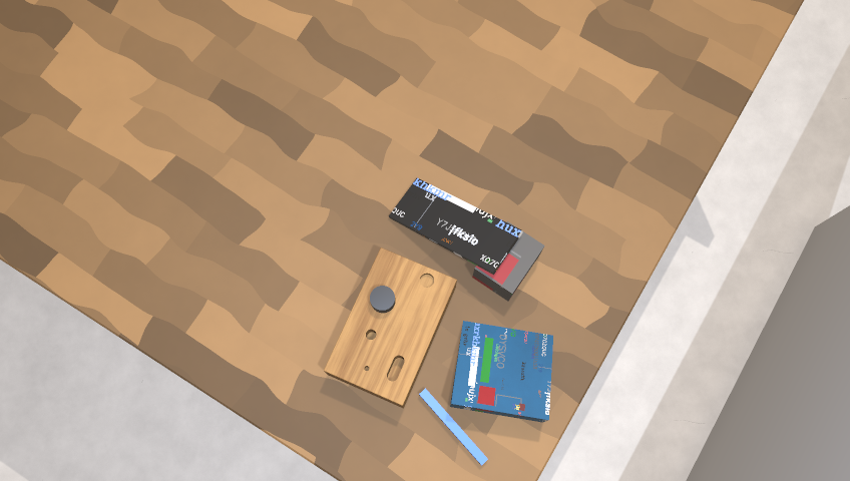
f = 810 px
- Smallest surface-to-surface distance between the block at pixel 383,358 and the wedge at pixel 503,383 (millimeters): 21
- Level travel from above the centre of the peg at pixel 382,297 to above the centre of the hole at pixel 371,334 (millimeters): 36
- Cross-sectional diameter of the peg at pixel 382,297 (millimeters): 25
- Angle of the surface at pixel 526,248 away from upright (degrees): 90
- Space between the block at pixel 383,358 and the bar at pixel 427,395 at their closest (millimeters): 9
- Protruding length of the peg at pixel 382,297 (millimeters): 15
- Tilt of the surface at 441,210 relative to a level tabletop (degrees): 20
